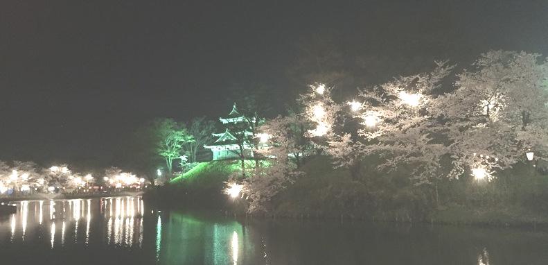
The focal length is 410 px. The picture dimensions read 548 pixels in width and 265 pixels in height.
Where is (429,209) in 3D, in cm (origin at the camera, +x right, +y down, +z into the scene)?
(859, 422, 2272)

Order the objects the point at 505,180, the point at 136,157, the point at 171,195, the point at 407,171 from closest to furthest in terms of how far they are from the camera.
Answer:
the point at 505,180 → the point at 407,171 → the point at 171,195 → the point at 136,157

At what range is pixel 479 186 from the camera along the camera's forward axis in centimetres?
2198

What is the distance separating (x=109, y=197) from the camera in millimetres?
68750

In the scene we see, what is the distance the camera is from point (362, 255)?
46.0 feet

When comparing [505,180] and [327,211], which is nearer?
[505,180]

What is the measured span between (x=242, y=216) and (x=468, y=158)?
15645mm

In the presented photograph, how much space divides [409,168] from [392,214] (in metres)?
4.10

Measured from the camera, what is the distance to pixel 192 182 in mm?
51781

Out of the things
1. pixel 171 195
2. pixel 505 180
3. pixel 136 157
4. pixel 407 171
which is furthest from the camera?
pixel 136 157

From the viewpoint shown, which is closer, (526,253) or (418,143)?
(526,253)

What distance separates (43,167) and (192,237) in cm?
5857

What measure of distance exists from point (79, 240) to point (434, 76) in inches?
829

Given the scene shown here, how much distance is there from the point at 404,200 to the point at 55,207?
35.9 metres

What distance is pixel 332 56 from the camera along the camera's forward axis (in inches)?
1142

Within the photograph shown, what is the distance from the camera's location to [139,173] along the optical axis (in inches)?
2628

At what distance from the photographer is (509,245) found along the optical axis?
15.2 m

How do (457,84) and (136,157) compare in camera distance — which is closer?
(457,84)

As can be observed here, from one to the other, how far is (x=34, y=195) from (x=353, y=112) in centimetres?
5518

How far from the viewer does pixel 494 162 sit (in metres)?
21.9

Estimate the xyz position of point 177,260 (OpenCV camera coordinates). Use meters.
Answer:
(-3.20, 4.21, 13.59)

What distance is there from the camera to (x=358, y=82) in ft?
95.2

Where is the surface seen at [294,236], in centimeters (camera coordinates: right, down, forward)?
(93, 479, 1908)
